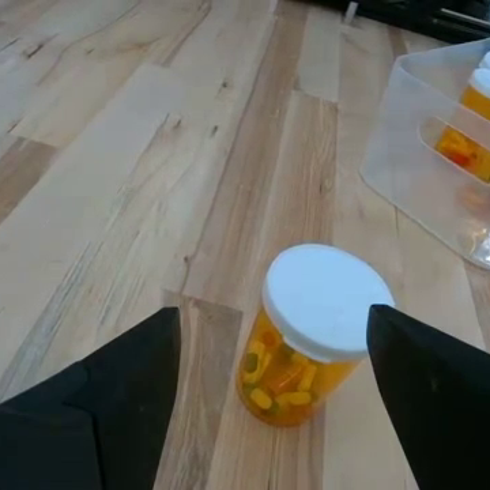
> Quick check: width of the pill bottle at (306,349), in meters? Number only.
0.037
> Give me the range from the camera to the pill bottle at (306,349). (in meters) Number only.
0.143
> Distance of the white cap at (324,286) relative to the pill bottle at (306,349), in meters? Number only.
0.024
